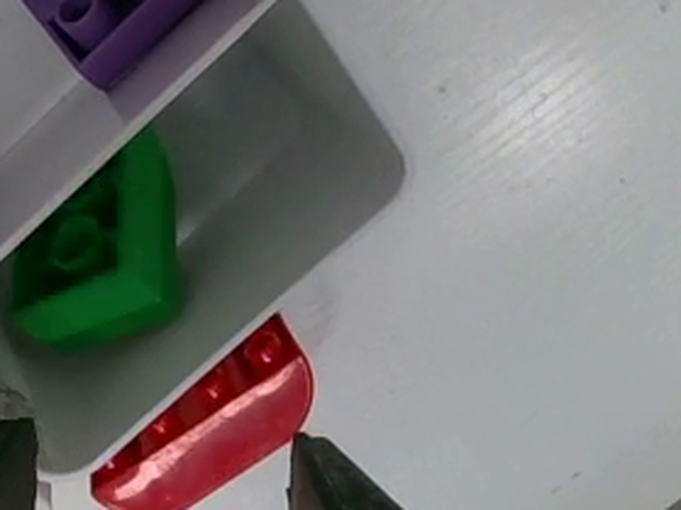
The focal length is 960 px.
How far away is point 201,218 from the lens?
0.782 feet

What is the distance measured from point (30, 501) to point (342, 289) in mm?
134

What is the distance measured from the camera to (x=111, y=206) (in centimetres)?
20.8

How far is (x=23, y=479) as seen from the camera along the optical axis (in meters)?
0.134

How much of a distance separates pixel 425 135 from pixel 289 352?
67 millimetres

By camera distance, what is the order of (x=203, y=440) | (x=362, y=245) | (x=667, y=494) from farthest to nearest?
(x=667, y=494), (x=362, y=245), (x=203, y=440)

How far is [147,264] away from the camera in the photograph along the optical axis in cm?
20.0

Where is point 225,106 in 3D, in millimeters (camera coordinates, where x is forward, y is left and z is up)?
(235, 28, 36)

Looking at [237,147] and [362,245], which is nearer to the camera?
[237,147]

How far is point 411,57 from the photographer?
248 mm

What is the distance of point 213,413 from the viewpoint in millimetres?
229

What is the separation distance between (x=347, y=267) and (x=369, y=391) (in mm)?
38

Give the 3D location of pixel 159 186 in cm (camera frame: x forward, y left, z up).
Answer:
(21.1, 4.0, 1.5)

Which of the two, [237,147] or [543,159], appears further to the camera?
[543,159]

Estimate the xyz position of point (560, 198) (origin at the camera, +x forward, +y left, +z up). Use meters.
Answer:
(0.271, -0.058, 0.014)

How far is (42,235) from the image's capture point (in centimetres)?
20.3

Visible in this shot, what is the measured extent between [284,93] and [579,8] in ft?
0.259

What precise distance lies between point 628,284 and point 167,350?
145mm

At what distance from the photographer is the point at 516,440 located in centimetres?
29.2

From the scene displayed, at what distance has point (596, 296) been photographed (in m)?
0.284

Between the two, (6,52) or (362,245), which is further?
(362,245)

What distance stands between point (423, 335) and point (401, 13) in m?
0.087

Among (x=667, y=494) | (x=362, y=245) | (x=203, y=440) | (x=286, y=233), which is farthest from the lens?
(x=667, y=494)
